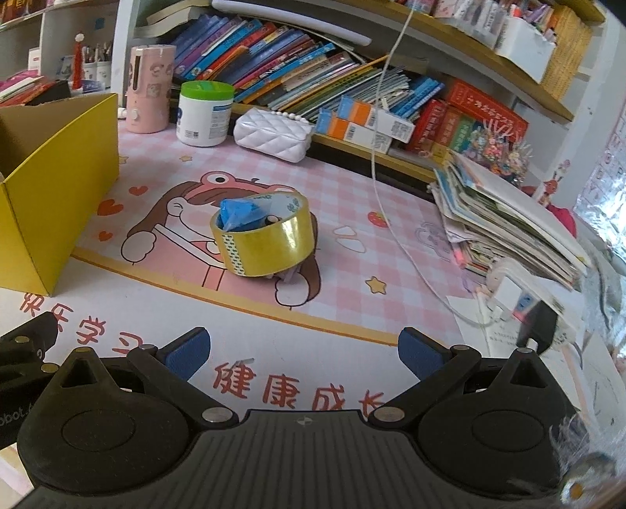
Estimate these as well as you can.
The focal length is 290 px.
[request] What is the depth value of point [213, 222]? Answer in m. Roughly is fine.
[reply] 0.25 meters
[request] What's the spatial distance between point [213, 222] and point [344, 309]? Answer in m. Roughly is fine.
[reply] 0.15 meters
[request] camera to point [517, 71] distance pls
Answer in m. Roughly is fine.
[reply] 0.34 meters
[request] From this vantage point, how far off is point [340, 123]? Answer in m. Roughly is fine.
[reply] 0.50 meters
